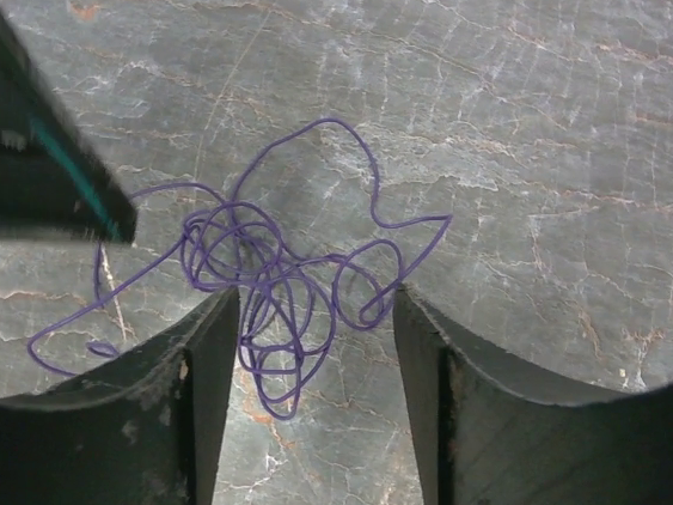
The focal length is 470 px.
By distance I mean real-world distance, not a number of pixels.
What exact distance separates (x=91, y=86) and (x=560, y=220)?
268 millimetres

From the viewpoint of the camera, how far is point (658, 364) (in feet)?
0.734

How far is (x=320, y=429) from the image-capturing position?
8.69 inches

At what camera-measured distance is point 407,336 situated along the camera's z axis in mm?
132

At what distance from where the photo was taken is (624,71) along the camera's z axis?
0.839 feet

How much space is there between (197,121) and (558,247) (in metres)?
0.202

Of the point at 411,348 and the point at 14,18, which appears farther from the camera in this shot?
the point at 14,18

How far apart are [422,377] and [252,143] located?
0.583ft

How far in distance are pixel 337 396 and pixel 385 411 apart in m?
0.023

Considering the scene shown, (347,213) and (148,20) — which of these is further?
(148,20)

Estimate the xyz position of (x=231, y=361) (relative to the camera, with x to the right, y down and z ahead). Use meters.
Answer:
(-0.031, 0.032, 0.137)

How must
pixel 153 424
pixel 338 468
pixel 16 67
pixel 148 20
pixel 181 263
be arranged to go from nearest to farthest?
pixel 153 424 < pixel 16 67 < pixel 338 468 < pixel 181 263 < pixel 148 20

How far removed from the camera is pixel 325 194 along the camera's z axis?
0.803 feet

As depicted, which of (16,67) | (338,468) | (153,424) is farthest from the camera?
(338,468)

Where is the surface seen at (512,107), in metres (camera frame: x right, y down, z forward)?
(0.095, -0.079, 0.253)

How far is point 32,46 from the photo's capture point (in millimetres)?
269

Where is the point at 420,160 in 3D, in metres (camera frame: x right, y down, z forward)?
(0.044, -0.048, 0.247)

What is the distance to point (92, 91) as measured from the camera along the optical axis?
0.261 meters

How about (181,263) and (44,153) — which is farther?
(181,263)

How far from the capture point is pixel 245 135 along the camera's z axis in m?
0.253

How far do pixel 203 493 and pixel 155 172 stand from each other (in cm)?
18.7

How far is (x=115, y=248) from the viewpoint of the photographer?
0.241 meters

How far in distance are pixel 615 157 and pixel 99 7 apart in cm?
30.7
